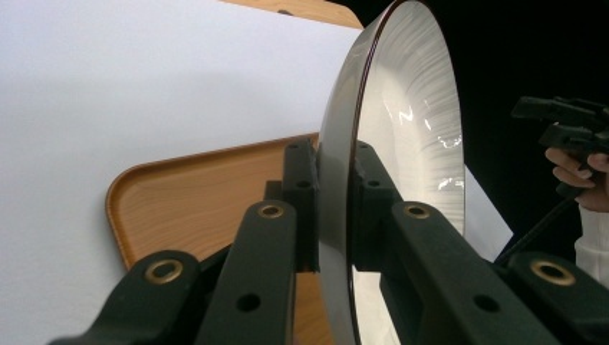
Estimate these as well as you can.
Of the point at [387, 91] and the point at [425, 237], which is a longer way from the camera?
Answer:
point at [387, 91]
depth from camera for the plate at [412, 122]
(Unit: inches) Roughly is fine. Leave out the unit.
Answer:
8
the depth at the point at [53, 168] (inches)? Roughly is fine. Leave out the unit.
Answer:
8
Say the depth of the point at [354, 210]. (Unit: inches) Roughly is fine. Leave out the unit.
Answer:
3
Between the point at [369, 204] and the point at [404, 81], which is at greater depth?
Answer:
point at [404, 81]
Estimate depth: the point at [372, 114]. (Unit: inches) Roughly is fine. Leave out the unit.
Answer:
7
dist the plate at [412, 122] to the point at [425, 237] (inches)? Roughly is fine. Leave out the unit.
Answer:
6
